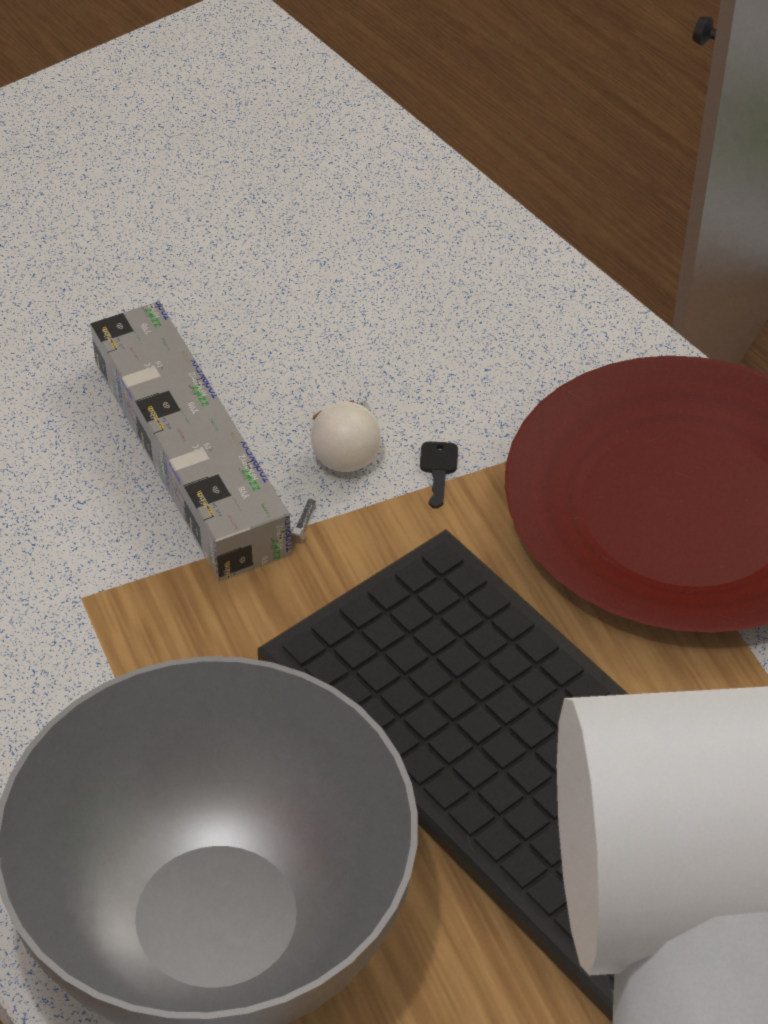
the plate at x=651, y=491 depth: 46.3in
closer to viewer the spot at x=366, y=890 vs the ball at x=345, y=436: The spot at x=366, y=890
distance the spot at x=166, y=878 to the bowl at x=207, y=843: 1.1in
straight-line distance the bolt at x=302, y=522 to the plate at x=651, y=491: 7.8in
